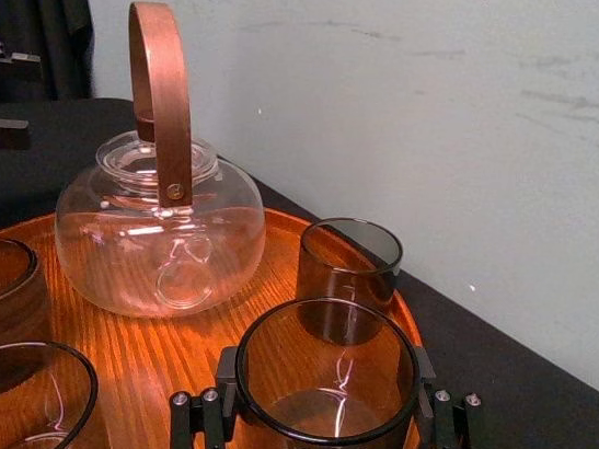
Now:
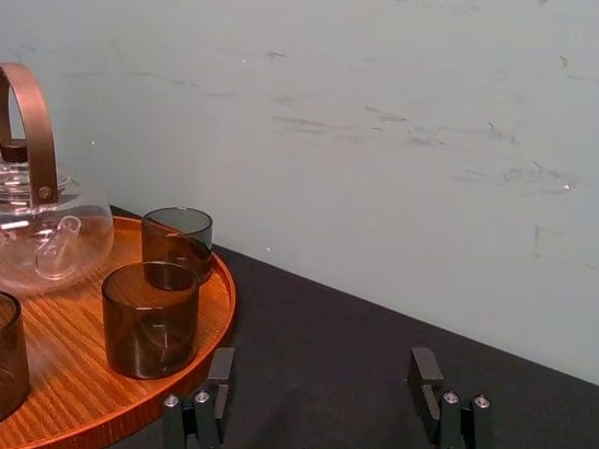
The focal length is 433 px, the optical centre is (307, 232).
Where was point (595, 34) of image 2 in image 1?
out of view
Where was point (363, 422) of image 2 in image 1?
out of view
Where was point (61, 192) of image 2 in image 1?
[201, 186]
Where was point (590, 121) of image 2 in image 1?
out of view
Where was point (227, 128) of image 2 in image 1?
[438, 105]
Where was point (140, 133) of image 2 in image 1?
[316, 103]
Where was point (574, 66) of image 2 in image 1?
out of view
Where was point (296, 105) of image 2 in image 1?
[573, 73]
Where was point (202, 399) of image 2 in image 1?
on the gripper
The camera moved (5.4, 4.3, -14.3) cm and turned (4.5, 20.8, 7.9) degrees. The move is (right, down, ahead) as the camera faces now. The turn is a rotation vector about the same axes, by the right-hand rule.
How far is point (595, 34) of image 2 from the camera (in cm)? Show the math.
Match in image 1: out of view, so can't triangulate
Estimated depth ≈ 30.8 cm
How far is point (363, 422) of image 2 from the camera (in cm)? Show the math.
Match in image 1: out of view, so can't triangulate
Estimated depth ≈ 29.5 cm
